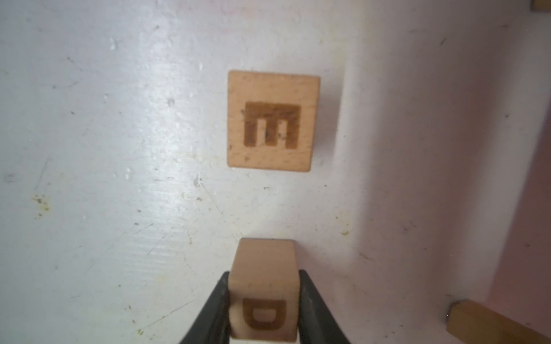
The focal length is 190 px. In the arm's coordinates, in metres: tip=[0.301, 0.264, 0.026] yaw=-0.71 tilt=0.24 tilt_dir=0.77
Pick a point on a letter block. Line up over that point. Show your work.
Letter block: pixel (263, 280)
Where the gripper would land: (268, 281)
Offset right in the image ≈ -0.003 m
Offset up in the image ≈ 0.012 m
Image right, in the arm's axes = (cos(yaw), sin(yaw)) = (cos(-0.71), sin(-0.71)) = (0.758, -0.652)
Image up, in the arm's axes = (-sin(yaw), cos(yaw)) = (0.652, 0.758)
Move = offset right × image right + offset up × image up = -0.003 × (0.758, -0.652) + 0.012 × (0.652, 0.758) = (0.006, 0.011) m
Target = tip + move = (0.301, 0.264) + (0.006, 0.011) = (0.307, 0.275) m
Distance to move = √(0.006² + 0.011²) = 0.013 m
Lined up to begin with (within 0.02 m)? 0.013 < 0.02, so yes
